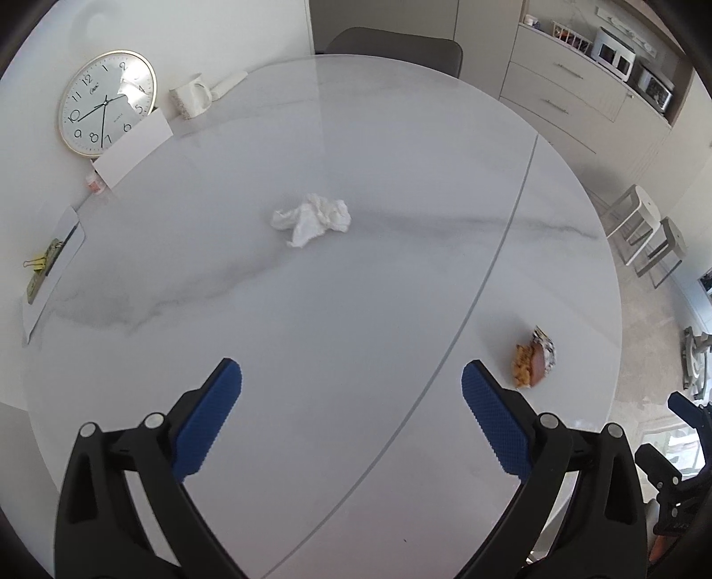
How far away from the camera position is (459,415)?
22.0cm

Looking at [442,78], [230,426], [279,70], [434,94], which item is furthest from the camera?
[279,70]

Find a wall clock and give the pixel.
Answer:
(106, 102)

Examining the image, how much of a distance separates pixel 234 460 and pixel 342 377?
5.32 inches

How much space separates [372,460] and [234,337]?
0.18 m

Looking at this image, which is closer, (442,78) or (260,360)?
(260,360)

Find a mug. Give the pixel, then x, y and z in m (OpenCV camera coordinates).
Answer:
(191, 95), at (-0.365, -0.448, 0.430)

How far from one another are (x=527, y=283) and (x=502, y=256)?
0.04m

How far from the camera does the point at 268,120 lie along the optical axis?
433 millimetres

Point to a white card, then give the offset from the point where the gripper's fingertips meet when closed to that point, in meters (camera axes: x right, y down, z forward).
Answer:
(134, 151), offset (-0.471, -0.338, 0.267)

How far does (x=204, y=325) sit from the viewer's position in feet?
0.87

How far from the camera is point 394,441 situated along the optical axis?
214 mm

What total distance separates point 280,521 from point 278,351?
170 mm

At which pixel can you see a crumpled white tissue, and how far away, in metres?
(310,218), 0.283 metres

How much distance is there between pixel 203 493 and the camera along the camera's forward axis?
7.39 inches

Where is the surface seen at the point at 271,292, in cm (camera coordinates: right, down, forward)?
(-8.2, 0.2, 27.9)

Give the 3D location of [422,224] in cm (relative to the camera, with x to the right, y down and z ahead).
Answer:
(8.5, -7.9, 31.0)

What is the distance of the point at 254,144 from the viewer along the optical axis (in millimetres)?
400

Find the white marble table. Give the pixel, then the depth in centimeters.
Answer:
(356, 290), 27.7 centimeters

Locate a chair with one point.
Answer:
(392,45)

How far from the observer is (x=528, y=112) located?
49.71 inches

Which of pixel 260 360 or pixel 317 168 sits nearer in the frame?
pixel 260 360

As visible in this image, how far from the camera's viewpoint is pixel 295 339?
0.26 m
